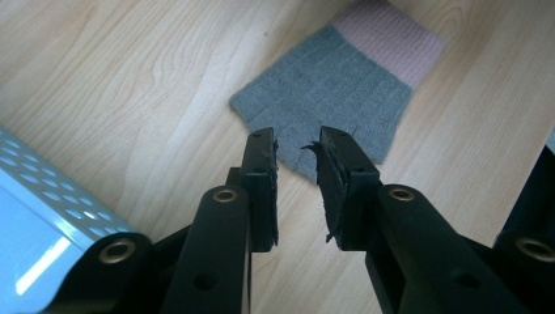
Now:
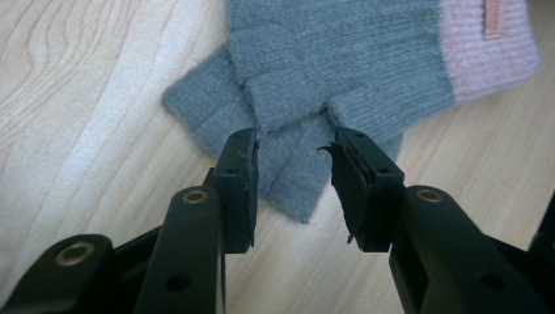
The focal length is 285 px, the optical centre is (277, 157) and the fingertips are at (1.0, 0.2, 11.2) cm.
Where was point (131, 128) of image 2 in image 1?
[208, 121]
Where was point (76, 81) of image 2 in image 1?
[177, 91]
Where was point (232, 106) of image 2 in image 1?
[274, 107]
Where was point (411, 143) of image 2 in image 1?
[403, 136]
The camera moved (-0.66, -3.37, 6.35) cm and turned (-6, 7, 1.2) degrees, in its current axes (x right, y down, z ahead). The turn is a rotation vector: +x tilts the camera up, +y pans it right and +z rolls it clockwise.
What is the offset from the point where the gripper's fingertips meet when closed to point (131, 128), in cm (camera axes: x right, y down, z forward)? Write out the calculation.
In image 1: (208, 121)
Lens distortion: small
Without the rotation = (208, 121) rotated by (6, -7, -1.2) degrees = (167, 90)
Shift in y = 90 − 128 = -38 px
Pixels from centre = 90 − 157 = -67 px
Depth = (focal length × move down − pixels from centre × move ahead) ÷ shift = (285 × (-3.37) − (-67) × 6.35) ÷ (-38) = (-960.45 − (-425.45)) ÷ (-38) = -535 ÷ (-38) = 14.1 cm
Right of the camera = (x − centre x) × depth ÷ focal length = (131 − 277) × 14.1 ÷ 285 = -7.2 cm
Down from the camera = (y − centre y) × depth ÷ focal length = (128 − 157) × 14.1 ÷ 285 = -1.4 cm
From the fingertips = (right, down, depth) − fingertips = (-7.2, -1.4, 14.1) − (1.0, 0.2, 11.2) = (-8.2, -1.6, 2.9) cm
Is that point where the fingertips would close? no
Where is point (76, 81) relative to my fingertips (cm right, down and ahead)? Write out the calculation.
In image 1: (177, 91)
Lens distortion: small
Without the rotation = (177, 91) rotated by (6, -7, -1.2) degrees = (130, 57)
Shift in x = 130 − 76 = 54 px
Pixels from centre = 130 − 277 = -147 px
Depth = (focal length × move right − pixels from centre × move ahead) ÷ shift = (285 × (-0.66) − (-147) × 6.35) ÷ 54 = (-188.1 − (-933.45)) ÷ 54 = 745.35 ÷ 54 = 13.8 cm
Right of the camera = (x − centre x) × depth ÷ focal length = (76 − 277) × 13.8 ÷ 285 = -9.7 cm
Down from the camera = (y − centre y) × depth ÷ focal length = (81 − 157) × 13.8 ÷ 285 = -3.7 cm
From the fingertips = (right, down, depth) − fingertips = (-9.7, -3.7, 13.8) − (1.0, 0.2, 11.2) = (-10.7, -3.9, 2.6) cm
Is that point where the fingertips would close? no
